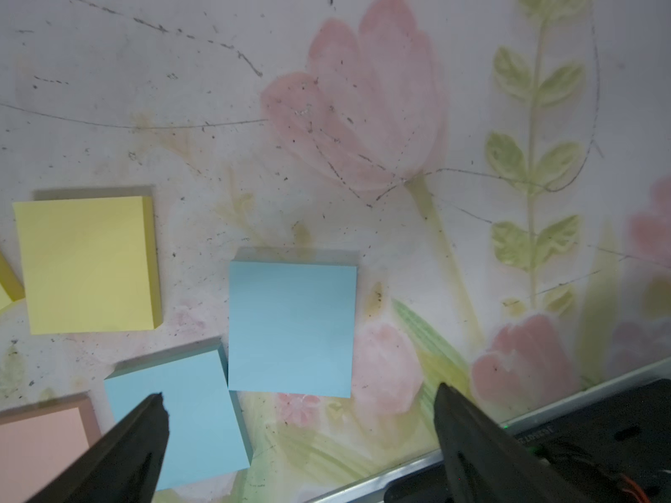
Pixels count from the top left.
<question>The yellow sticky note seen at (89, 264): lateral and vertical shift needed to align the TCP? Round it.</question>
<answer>13 centimetres to the left and 0 centimetres up</answer>
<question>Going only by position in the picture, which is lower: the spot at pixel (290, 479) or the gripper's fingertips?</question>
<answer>the spot at pixel (290, 479)</answer>
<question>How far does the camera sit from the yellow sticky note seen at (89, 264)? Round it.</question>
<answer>approx. 17 centimetres</answer>
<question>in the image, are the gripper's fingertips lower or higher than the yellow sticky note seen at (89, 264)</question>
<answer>lower</answer>
